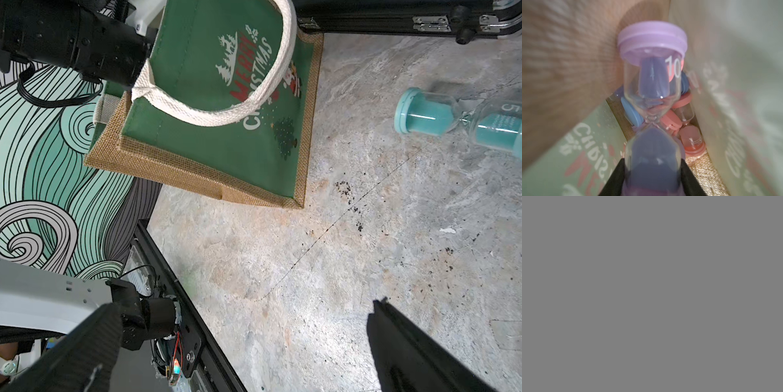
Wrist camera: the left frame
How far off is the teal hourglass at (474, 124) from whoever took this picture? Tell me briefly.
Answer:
Roughly 0.228 meters.
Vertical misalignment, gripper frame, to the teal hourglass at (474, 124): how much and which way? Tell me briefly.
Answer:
Approximately 0.020 meters up.
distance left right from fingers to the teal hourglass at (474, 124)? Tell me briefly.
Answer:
Estimate: 0.206 meters to the right.
